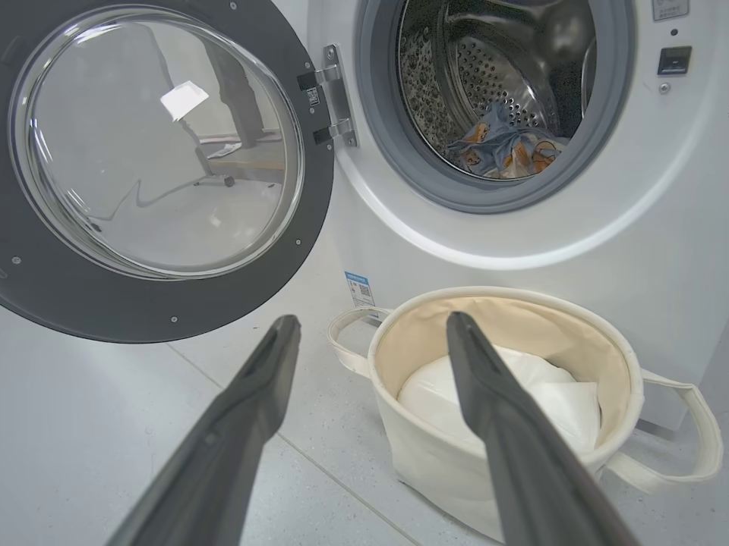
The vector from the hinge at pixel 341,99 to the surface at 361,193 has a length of 0.15 metres.
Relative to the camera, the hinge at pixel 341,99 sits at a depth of 0.57 metres.
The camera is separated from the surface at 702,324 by 0.39 metres.
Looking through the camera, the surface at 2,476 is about 0.75 metres away.
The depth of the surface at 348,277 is 0.83 metres.
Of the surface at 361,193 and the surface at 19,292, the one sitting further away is the surface at 361,193.
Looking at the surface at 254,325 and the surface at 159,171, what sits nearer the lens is the surface at 159,171.
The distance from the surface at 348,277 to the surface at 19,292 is 0.55 metres.
